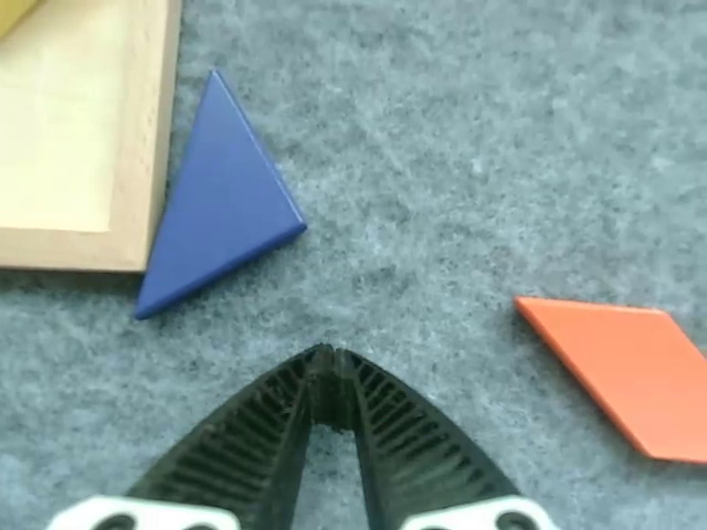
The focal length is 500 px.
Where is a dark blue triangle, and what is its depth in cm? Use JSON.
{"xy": [217, 199], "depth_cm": 12.3}
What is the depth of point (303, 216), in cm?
13.2
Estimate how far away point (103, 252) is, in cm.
12.2
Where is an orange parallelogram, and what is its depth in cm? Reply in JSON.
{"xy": [631, 370], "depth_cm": 12.1}
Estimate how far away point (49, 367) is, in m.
0.127
